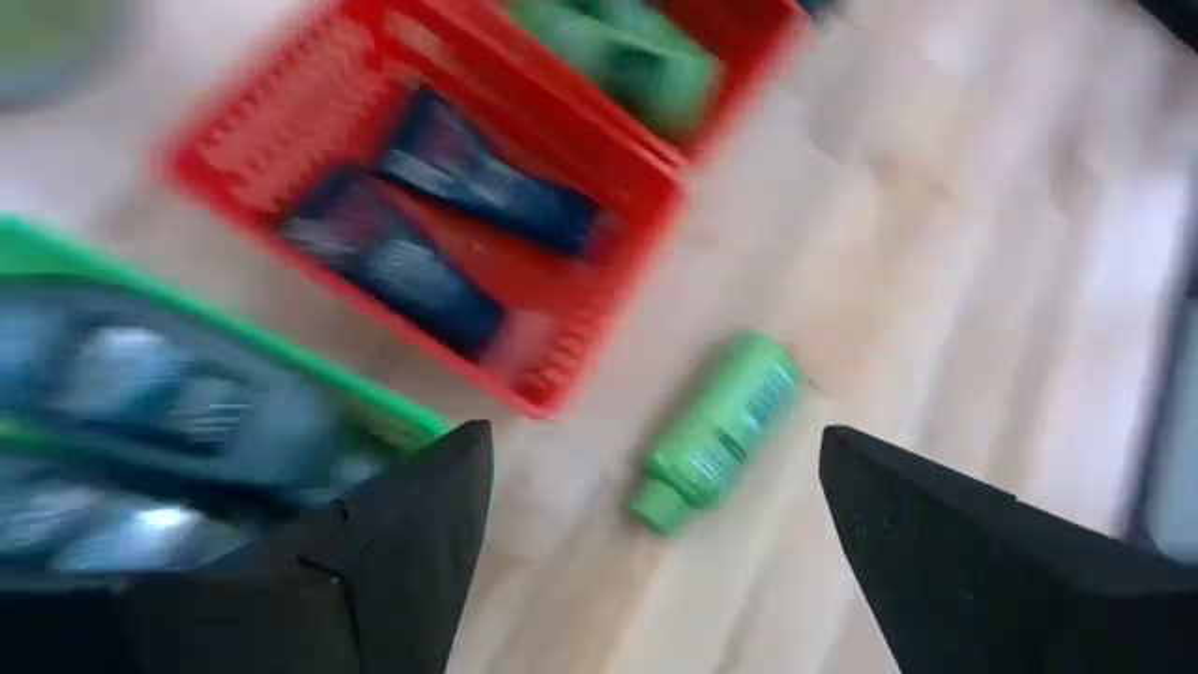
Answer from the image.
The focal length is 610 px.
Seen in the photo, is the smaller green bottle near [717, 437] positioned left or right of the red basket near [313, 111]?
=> right
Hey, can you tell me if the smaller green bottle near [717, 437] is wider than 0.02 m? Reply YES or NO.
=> YES
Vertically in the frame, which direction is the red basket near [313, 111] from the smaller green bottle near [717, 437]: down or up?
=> up
